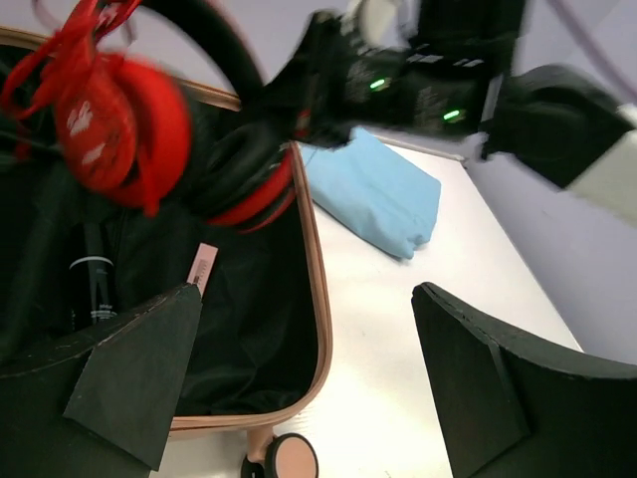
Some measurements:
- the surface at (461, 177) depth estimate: 96.3 cm.
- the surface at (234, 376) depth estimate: 39.6 cm.
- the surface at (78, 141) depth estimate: 21.4 cm.
